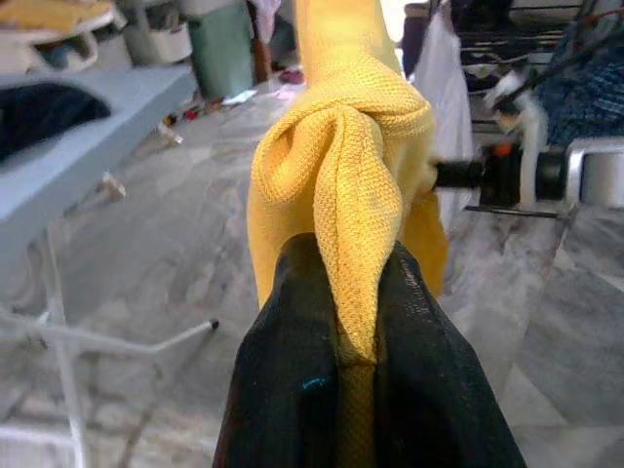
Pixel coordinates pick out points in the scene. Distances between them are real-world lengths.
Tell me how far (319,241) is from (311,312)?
0.048 ft

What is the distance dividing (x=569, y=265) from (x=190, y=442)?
3.960 feet

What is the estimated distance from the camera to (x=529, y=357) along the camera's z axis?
102.2 centimetres

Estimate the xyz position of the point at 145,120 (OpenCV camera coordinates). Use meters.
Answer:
(-0.268, -0.176, 0.613)

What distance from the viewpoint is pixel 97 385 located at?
100.5 centimetres

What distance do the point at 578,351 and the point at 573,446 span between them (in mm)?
251

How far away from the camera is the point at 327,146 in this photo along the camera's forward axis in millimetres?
77

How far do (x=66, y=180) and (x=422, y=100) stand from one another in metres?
0.492

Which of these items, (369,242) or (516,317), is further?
(516,317)

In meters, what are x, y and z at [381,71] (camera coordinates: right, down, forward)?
(0.015, -0.037, 0.091)

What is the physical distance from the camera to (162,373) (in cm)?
102.1

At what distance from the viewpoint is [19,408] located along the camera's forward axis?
3.165 ft

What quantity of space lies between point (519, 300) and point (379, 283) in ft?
4.100

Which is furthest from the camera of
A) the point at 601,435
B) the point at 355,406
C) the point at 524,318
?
the point at 524,318

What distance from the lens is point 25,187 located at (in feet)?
1.432

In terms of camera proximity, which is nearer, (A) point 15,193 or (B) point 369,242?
(B) point 369,242

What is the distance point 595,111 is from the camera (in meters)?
0.800

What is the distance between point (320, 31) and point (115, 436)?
1071 mm

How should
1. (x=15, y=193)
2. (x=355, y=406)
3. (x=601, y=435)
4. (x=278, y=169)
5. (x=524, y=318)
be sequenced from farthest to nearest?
(x=524, y=318) → (x=601, y=435) → (x=15, y=193) → (x=278, y=169) → (x=355, y=406)

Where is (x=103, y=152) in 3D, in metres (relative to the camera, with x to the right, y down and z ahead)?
(-0.283, -0.107, 0.521)

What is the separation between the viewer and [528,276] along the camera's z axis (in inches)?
48.25

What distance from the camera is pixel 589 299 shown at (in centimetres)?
114.5

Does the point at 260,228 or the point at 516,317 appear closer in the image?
the point at 260,228
